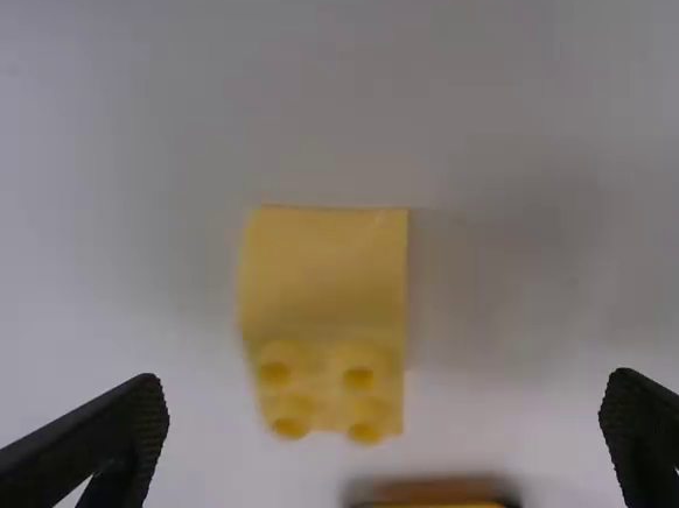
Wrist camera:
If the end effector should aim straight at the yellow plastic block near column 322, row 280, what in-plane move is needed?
0.012 m to the left; 0.027 m up
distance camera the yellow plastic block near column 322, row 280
0.085 m
